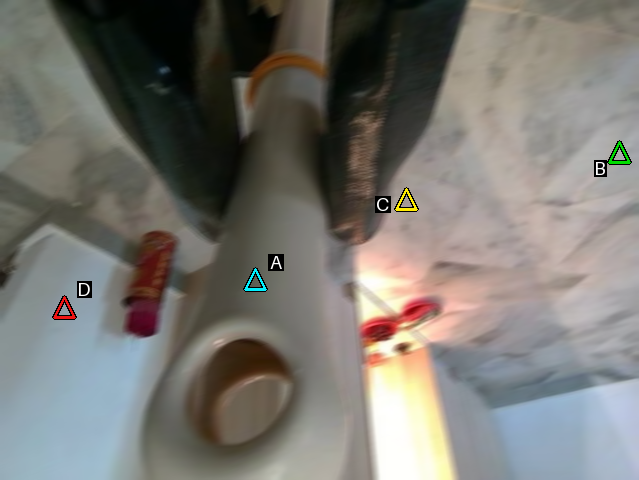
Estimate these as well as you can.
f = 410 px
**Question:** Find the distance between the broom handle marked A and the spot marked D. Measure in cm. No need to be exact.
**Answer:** 117 cm

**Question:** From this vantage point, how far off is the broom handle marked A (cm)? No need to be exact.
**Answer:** 6 cm

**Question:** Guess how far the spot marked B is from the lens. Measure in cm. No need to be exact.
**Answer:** 103 cm

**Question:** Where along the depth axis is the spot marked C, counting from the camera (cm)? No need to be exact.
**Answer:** 114 cm

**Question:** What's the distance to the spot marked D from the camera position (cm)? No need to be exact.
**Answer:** 103 cm

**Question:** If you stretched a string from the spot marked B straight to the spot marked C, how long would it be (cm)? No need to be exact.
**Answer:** 55 cm

